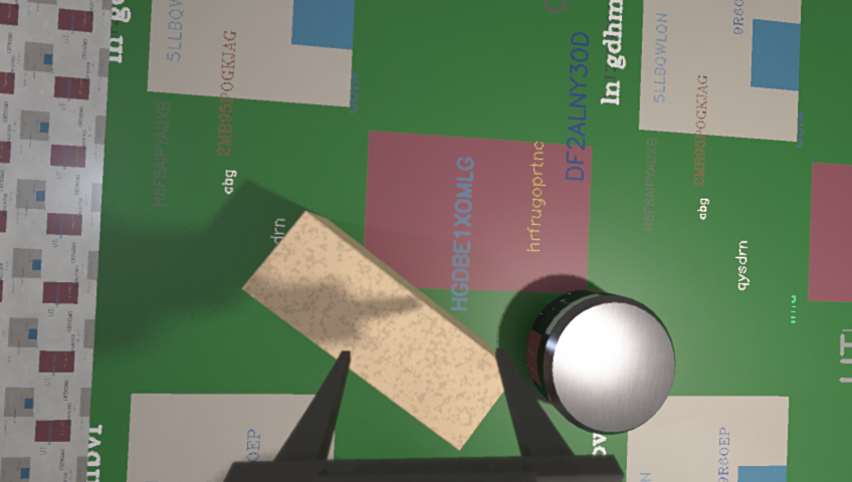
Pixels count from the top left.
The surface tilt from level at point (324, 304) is 0 deg.
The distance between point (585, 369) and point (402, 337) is 11.4 centimeters.
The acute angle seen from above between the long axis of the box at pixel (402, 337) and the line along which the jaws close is 39 deg.
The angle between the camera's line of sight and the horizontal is 85 deg.
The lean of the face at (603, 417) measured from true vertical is 90 deg.
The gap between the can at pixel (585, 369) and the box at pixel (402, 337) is 2.6 centimeters.
